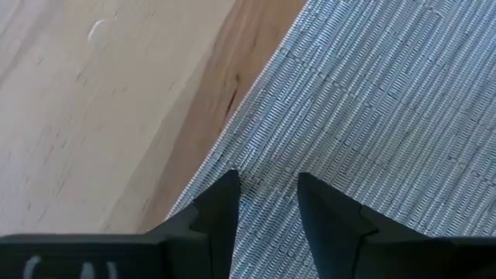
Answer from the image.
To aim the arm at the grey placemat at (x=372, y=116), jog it 4.7 cm right and 2.7 cm up.
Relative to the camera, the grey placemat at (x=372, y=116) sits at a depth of 11.6 cm.
